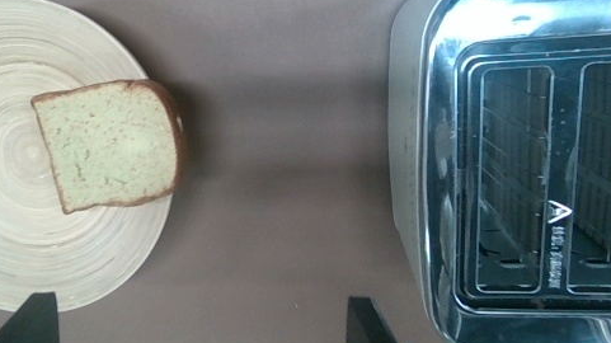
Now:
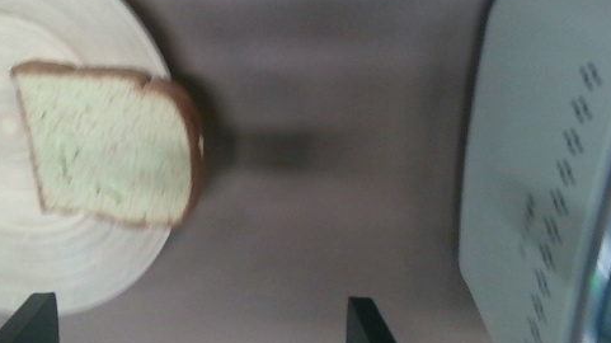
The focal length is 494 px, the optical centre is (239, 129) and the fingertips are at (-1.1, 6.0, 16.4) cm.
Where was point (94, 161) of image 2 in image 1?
[101, 158]
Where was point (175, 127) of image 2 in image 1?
[158, 109]
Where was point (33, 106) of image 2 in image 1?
[50, 125]
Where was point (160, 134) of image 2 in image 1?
[147, 118]
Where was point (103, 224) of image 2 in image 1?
[116, 214]
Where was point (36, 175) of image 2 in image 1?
[57, 184]
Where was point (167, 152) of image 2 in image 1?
[155, 132]
